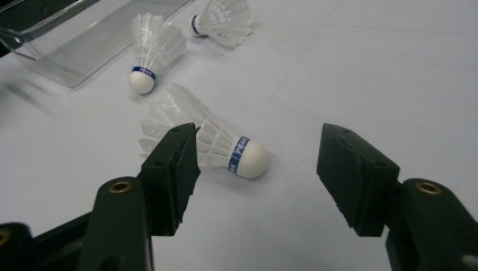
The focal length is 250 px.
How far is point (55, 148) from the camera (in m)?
0.240
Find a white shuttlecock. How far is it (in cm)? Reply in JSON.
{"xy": [158, 37], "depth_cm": 25.5}
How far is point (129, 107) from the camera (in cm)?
25.7
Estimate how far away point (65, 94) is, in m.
0.303
